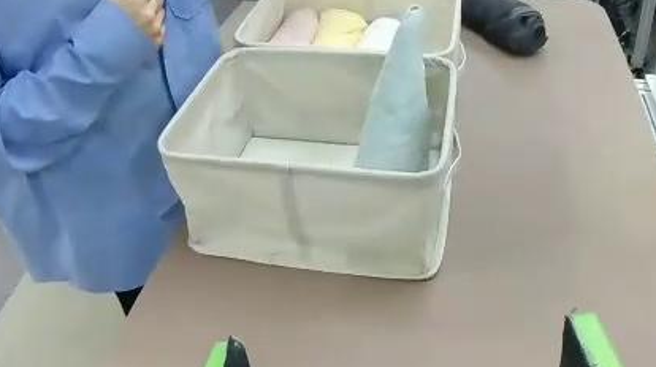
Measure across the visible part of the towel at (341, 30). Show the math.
Actual size ≈ 6.6 cm
Opposite edges: (319, 24), (360, 36)
Apparent size = √((360 - 319)² + (36 - 24)²) = 43 px
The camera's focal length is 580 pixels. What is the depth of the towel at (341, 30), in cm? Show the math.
Distance = focal length × actual size / apparent size = 580 × 6.6 / 43 = 89.0 cm
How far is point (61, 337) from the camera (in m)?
1.59
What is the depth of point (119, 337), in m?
0.54
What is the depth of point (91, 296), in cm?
172.9
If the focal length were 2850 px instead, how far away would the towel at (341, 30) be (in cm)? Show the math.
Distance = focal length × actual size / apparent size = 2850 × 6.6 / 43 = 437.4 cm
